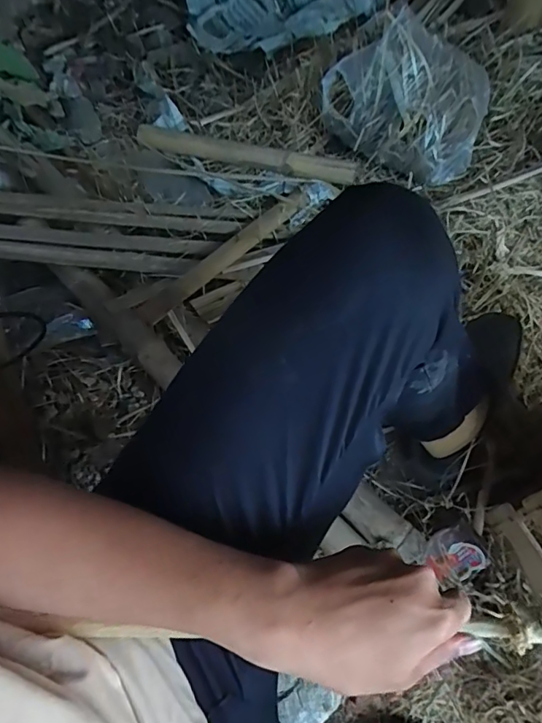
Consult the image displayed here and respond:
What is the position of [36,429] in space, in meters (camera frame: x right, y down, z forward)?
(-0.339, 0.099, 0.703)

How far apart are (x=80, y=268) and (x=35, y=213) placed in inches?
5.45

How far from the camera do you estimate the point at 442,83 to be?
0.858 metres

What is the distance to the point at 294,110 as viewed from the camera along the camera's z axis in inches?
38.45

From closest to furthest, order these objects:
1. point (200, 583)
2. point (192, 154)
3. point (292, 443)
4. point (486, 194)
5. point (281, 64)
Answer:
point (200, 583)
point (292, 443)
point (486, 194)
point (192, 154)
point (281, 64)

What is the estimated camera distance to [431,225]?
304 millimetres

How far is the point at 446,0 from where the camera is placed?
1.250 metres

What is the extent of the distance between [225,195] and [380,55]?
0.364m

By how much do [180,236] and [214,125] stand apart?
1.172 feet

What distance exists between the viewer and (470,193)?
914 mm

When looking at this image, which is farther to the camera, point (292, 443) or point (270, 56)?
point (270, 56)

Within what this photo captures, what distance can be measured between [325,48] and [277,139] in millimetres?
187

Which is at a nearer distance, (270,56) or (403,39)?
(403,39)

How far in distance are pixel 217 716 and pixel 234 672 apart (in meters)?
0.028

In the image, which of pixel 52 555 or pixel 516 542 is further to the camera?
pixel 516 542

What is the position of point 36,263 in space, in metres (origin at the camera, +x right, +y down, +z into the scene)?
(-0.372, -0.156, 0.775)

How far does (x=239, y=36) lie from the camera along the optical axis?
124.1cm

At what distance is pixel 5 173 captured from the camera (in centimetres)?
84.9

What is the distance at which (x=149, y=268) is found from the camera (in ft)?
2.606

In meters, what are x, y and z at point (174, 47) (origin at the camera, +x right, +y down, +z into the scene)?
(-0.242, -0.790, 1.235)

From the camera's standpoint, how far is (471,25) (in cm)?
122.3

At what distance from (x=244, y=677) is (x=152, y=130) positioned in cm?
99.6

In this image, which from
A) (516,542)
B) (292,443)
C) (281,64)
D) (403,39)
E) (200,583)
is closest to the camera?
(200,583)
